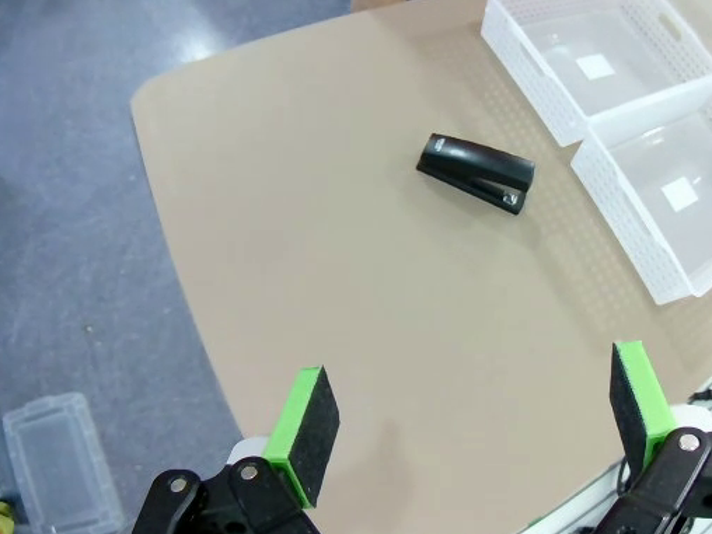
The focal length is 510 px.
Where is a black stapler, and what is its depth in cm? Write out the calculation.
Position in the image: (494, 175)
Endpoints: (425, 148), (528, 190)
Size in the image = √((528 − 425)² + (190 − 148)²) = 111 px
Physical size ≈ 11.0 cm
Distance from the camera = focal length × physical size / size in the image = 510 × 11.0 / 111 = 50.5 cm
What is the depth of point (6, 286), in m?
1.210
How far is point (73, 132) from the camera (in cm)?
145.9
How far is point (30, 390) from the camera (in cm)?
110.9
